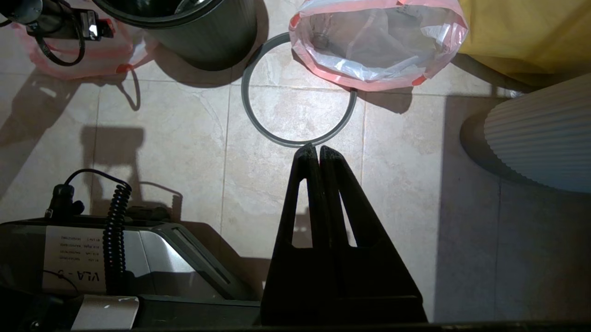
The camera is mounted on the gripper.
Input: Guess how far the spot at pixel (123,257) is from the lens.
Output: Around 16.3 in.
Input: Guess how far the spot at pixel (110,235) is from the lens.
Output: Around 15.8 in.
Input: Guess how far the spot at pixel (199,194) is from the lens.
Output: Around 26.4 in.
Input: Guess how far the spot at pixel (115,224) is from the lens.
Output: Around 16.0 in.
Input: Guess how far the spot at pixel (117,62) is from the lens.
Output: Around 26.9 in.
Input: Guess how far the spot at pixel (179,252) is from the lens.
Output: Around 16.6 in.
